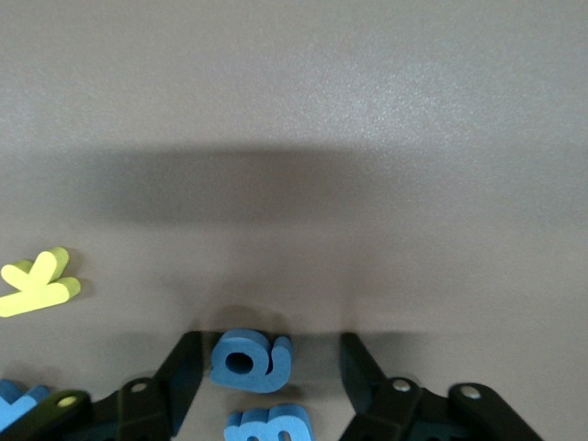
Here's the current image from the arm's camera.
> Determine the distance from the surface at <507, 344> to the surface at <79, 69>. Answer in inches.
7.8in.
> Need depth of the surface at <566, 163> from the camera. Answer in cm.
12.9cm.
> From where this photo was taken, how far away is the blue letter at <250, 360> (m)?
0.150m.
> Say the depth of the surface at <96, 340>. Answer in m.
0.153m.
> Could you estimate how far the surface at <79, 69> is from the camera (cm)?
13.1cm.
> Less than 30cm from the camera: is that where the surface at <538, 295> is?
Yes.
